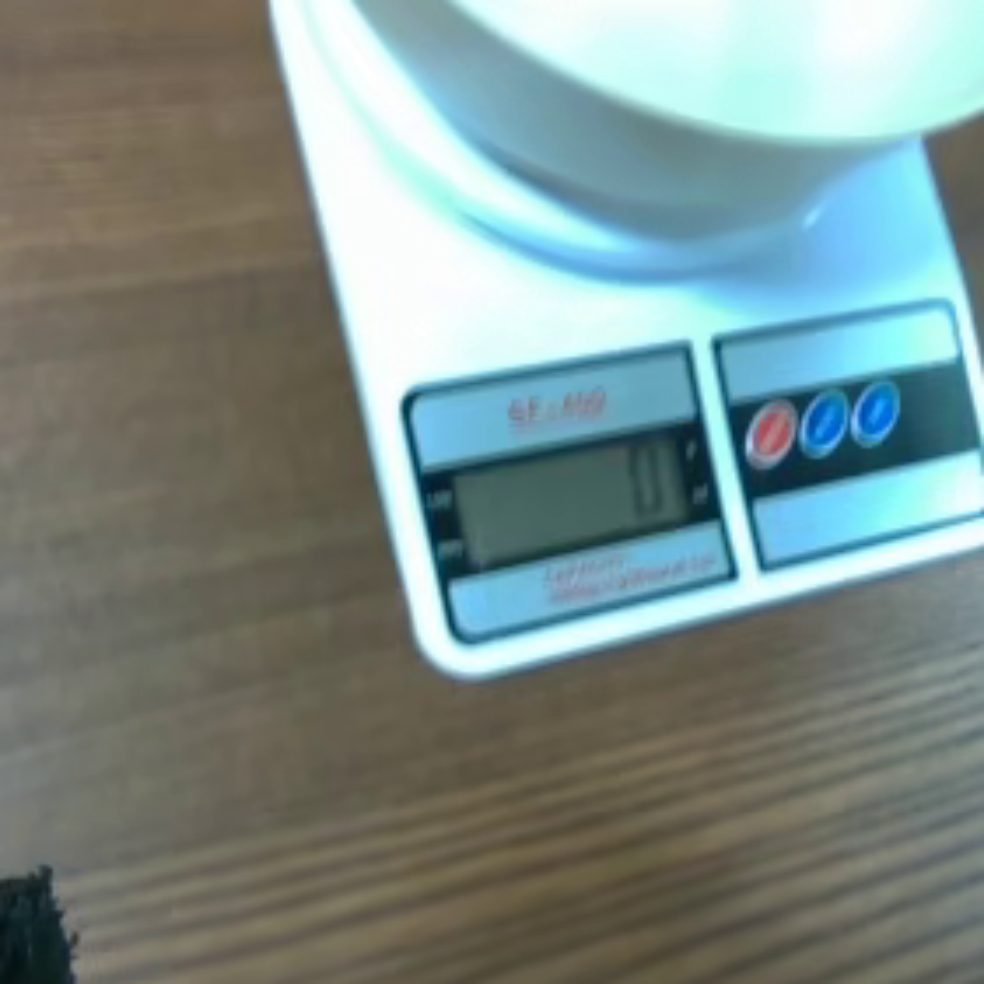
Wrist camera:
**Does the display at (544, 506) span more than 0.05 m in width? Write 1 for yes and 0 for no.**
0

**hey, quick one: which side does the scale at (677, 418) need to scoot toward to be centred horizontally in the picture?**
left

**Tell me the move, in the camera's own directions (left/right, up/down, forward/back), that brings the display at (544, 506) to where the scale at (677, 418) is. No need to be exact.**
0.03 m to the right / 0.02 m up / 0.01 m forward

